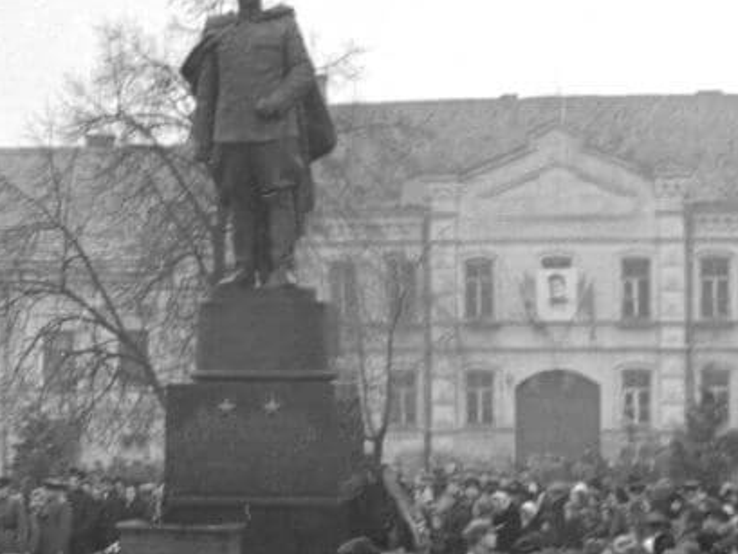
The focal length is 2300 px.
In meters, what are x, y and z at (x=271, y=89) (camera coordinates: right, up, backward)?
(-0.78, 1.50, -18.51)

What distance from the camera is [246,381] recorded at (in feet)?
60.2

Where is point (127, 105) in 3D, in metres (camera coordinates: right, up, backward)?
(-4.26, 3.03, -40.61)

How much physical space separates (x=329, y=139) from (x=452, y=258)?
159 ft

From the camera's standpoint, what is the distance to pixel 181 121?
4068cm

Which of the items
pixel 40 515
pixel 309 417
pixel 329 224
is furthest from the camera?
pixel 329 224

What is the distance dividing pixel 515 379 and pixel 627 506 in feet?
128

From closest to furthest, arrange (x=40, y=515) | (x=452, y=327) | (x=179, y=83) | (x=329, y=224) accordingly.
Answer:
(x=40, y=515)
(x=179, y=83)
(x=329, y=224)
(x=452, y=327)

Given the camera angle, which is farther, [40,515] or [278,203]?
[40,515]

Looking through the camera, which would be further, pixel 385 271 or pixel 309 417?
pixel 385 271

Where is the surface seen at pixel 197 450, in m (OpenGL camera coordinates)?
(-1.36, -1.38, -18.30)

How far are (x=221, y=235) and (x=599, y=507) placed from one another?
234 inches

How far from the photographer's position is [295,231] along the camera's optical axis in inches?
740

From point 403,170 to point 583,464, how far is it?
15221 millimetres

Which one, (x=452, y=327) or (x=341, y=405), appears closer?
(x=341, y=405)

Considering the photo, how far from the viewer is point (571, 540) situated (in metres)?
25.7

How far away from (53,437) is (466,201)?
27987 mm

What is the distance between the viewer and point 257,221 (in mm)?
18776

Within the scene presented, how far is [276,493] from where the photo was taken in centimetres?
1821

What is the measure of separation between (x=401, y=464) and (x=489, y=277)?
6849 mm

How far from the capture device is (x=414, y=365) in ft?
218

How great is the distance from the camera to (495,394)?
6785 cm

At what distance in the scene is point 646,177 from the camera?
221 ft
